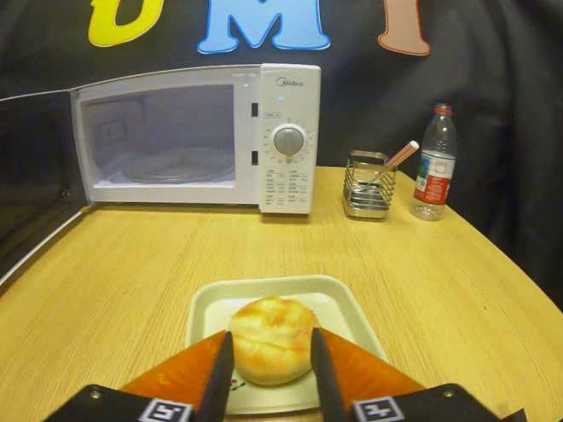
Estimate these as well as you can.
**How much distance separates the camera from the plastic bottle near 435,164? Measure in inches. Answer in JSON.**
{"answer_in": 15.5}

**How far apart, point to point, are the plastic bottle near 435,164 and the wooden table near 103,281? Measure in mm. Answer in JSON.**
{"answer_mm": 506}

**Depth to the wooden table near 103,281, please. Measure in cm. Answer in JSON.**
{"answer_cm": 27.5}

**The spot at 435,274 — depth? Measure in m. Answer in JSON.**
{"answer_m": 0.291}

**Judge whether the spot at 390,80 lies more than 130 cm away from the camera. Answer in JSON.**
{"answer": false}

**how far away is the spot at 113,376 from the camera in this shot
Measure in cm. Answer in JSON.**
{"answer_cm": 16.3}

